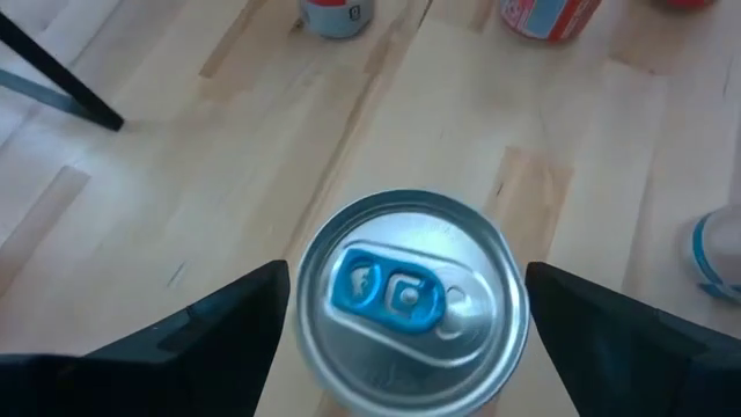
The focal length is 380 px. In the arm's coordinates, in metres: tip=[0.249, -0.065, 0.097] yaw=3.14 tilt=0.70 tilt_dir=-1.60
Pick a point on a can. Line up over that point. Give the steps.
Can: at (404, 304)
Where the gripper would land: (408, 277)
Gap right in the picture: about -0.003 m
Gap up in the picture: about -0.010 m
Picture right, in the arm's axes = (cos(yaw), sin(yaw)) = (cos(3.14), sin(3.14)) = (-1.000, 0.002)
Picture up, in the arm's axes = (-sin(yaw), cos(yaw)) = (-0.002, -1.000)
Move = gap right * picture right + gap up * picture up = -0.003 * (-1.000, 0.002) + (-0.010) * (-0.002, -1.000) = (0.003, 0.010) m
Target = tip + move = (0.249, -0.065) + (0.003, 0.010) = (0.252, -0.055) m
Distance to move = sqrt(0.003^2 + 0.010^2) = 0.010 m
Lined up already (within 0.02 m)? 0.010 < 0.02, so yes
